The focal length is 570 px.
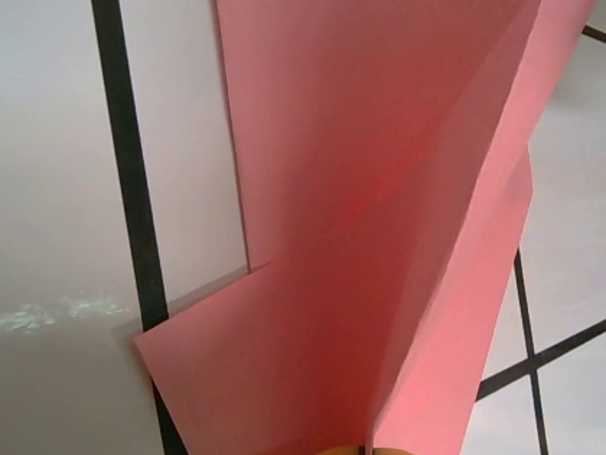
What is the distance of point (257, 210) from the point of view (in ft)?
0.308

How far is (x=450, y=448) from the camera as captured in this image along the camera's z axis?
11.7cm

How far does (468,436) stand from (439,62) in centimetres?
8.0

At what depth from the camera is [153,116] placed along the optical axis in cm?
8.5

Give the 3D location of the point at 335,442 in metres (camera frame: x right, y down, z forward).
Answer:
(0.006, 0.037, 0.095)

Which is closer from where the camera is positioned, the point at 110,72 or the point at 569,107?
the point at 110,72

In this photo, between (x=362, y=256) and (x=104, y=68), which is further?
(x=362, y=256)

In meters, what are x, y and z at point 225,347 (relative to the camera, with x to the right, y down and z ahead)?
(-0.012, 0.018, 0.087)

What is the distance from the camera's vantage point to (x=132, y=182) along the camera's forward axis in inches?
3.22

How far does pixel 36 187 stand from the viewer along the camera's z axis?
0.243ft

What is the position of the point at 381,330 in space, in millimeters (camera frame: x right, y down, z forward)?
(15, 19, 104)

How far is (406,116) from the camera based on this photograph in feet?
0.362

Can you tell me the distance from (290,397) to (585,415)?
0.114m

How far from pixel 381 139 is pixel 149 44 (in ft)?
0.144

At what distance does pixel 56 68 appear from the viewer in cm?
7.8

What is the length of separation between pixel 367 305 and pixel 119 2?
6.2 centimetres

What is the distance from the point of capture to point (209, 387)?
0.084m

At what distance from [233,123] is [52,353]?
0.043m

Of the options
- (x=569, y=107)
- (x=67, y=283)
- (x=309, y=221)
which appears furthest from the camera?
(x=569, y=107)

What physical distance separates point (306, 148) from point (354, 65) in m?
0.020

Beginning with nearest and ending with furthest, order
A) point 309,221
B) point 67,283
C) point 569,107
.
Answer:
point 67,283, point 309,221, point 569,107

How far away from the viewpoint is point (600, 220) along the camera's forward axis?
183 millimetres
